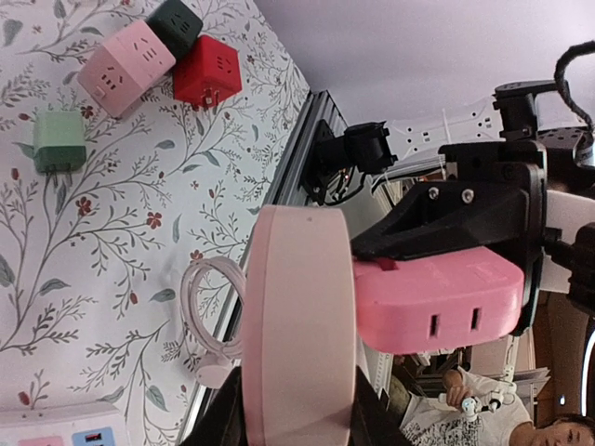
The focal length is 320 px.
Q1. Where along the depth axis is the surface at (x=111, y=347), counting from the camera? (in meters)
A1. 0.221 metres

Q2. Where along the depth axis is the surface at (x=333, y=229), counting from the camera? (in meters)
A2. 0.093 metres

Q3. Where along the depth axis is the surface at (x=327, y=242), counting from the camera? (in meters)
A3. 0.088 metres

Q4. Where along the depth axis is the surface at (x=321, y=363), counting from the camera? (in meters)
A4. 0.070 metres

